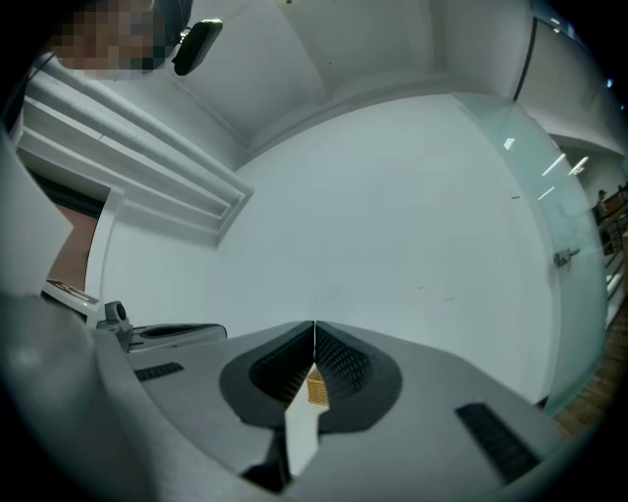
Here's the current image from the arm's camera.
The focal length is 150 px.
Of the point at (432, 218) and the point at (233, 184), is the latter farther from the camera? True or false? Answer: true
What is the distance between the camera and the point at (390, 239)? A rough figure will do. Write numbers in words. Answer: sixty-seven centimetres
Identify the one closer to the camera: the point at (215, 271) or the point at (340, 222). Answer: the point at (340, 222)
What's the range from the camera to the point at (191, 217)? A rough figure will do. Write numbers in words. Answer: one hundred ten centimetres
